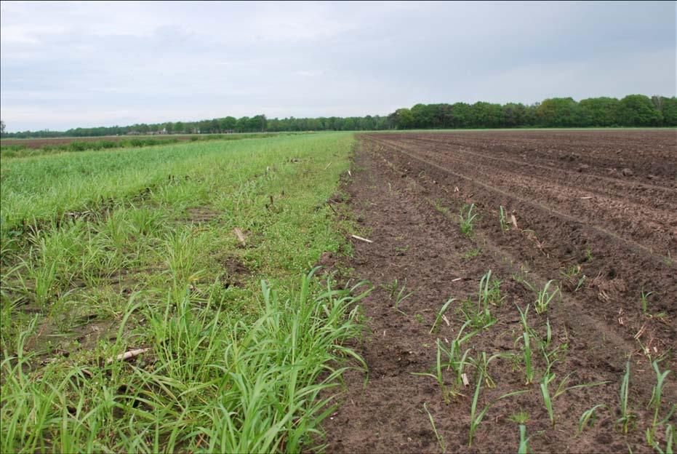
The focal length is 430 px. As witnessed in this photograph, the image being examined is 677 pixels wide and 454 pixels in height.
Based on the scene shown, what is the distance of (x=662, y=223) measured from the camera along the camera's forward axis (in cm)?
486

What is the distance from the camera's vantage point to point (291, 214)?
19.9 ft

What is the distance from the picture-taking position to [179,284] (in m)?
3.48

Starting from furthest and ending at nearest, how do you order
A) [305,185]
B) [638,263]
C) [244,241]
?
[305,185], [244,241], [638,263]

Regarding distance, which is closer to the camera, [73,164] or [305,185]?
[305,185]

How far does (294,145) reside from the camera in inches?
945

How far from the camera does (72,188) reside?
660cm

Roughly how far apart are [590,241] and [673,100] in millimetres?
68621

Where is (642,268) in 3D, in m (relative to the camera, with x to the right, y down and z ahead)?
(2.73, 0.37, 3.84)

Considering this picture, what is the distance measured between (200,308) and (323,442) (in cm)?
147

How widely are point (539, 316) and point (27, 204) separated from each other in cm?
614

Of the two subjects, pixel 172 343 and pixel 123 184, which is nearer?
pixel 172 343

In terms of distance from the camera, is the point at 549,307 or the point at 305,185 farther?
the point at 305,185

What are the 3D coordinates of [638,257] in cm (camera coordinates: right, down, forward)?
(284, 29, 405)

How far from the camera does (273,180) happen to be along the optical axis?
9.49 meters

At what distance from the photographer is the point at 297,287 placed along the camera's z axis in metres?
3.54

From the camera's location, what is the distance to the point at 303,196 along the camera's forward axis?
7.59 meters

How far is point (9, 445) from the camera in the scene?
1667 mm

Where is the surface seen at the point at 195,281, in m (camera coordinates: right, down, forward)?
(-1.20, 0.46, 3.60)

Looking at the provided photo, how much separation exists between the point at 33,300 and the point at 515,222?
16.9 ft

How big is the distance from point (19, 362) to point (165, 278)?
152 cm

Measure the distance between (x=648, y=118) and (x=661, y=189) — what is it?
201 ft

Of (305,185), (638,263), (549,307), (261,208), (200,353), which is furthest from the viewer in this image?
(305,185)
